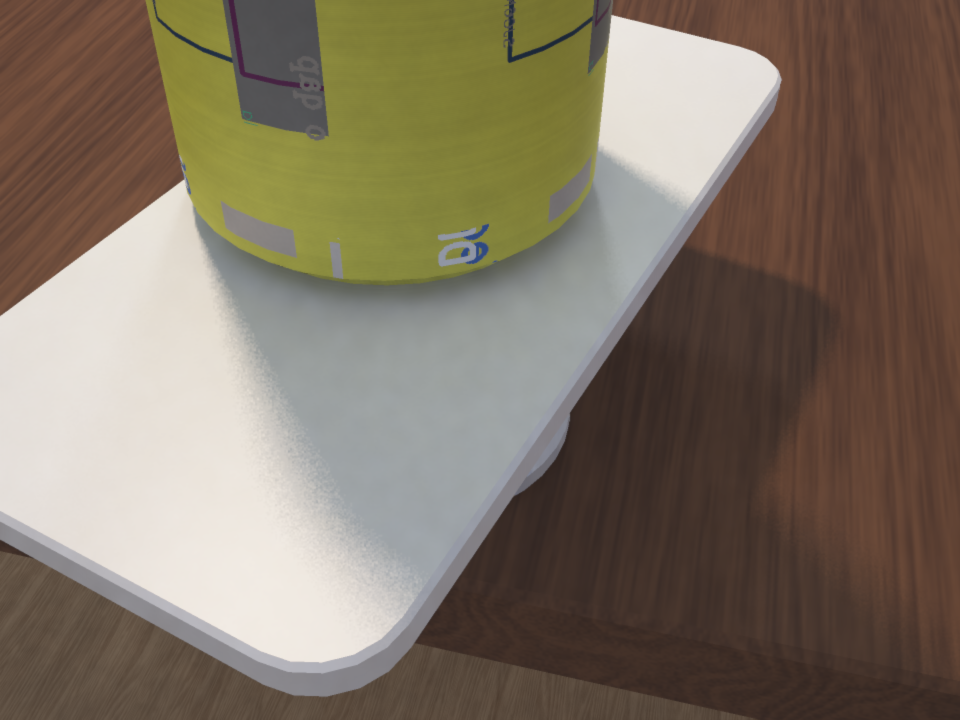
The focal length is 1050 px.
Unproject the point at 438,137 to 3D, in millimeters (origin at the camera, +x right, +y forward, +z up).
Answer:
(-7, 167, 35)

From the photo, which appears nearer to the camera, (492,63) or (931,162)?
(492,63)

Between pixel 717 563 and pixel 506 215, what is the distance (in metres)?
0.091

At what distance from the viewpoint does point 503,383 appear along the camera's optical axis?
17.5 centimetres

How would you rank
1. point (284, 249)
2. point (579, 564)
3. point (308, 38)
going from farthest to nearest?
point (579, 564) > point (284, 249) > point (308, 38)

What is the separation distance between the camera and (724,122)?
236 millimetres

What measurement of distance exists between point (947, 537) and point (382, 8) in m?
0.165

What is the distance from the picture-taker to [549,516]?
0.231 meters

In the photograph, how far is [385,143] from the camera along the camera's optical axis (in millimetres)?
166

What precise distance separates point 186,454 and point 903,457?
165 millimetres

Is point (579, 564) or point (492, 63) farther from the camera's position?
point (579, 564)

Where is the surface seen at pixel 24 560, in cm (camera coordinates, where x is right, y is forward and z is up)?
(-51.6, 119.4, -22.7)

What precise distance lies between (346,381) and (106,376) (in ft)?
0.131

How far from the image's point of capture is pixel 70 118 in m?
0.349

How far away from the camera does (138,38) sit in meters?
0.390

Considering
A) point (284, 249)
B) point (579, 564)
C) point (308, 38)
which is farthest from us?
point (579, 564)

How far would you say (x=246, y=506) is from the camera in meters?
0.156

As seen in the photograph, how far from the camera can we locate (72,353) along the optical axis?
0.588 feet

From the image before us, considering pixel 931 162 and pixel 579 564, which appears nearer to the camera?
pixel 579 564

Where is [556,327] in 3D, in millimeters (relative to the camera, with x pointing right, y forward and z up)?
(13, 185, 6)

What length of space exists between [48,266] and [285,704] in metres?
0.868

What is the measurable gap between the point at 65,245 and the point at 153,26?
0.456 feet

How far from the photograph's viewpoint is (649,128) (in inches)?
9.19
